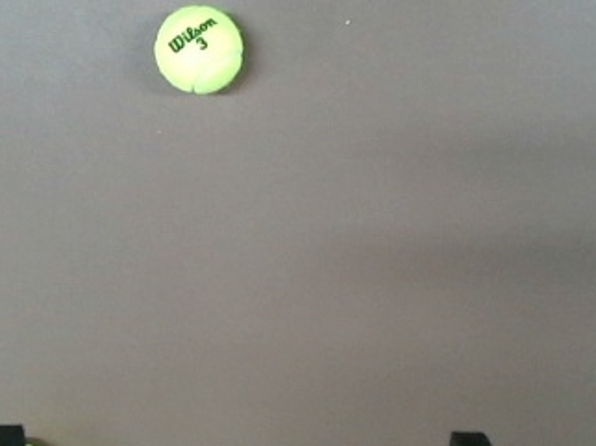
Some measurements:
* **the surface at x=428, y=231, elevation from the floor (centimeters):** 0
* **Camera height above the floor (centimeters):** 61
